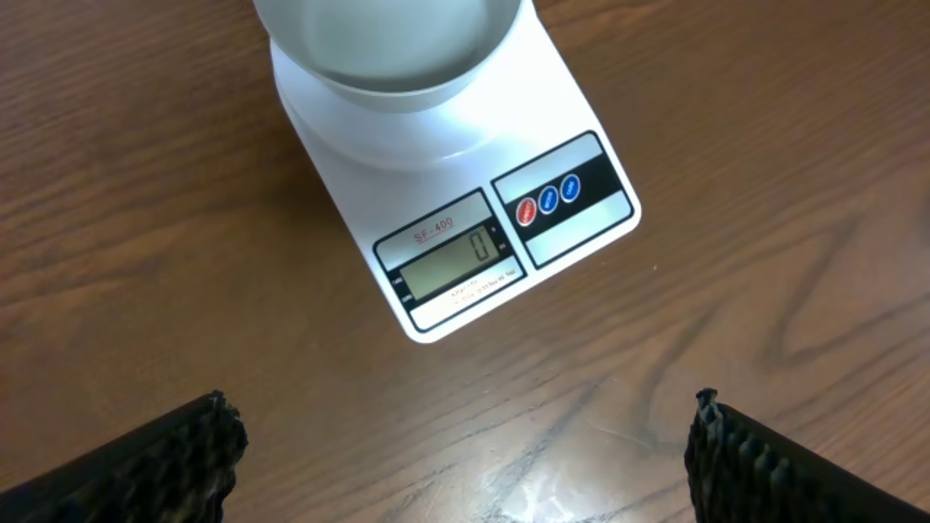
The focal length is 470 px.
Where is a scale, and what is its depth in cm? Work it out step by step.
Pixel: (480, 188)
Edges: (335, 201), (570, 76)
Size in pixels = sqrt((570 - 335)^2 + (201 - 76)^2) = 266 px
Actual size: about 14.9 cm
Depth = focal length * actual size / size in pixels = 470 * 14.9 / 266 = 26.3 cm
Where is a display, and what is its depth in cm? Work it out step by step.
Pixel: (470, 252)
Edges: (407, 285), (492, 240)
Size in pixels = sqrt((492 - 407)^2 + (285 - 240)^2) = 96 px
Actual size: about 5.2 cm
Depth = focal length * actual size / size in pixels = 470 * 5.2 / 96 = 25.5 cm
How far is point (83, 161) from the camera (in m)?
0.263
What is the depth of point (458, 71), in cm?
23.5
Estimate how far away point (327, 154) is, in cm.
25.1
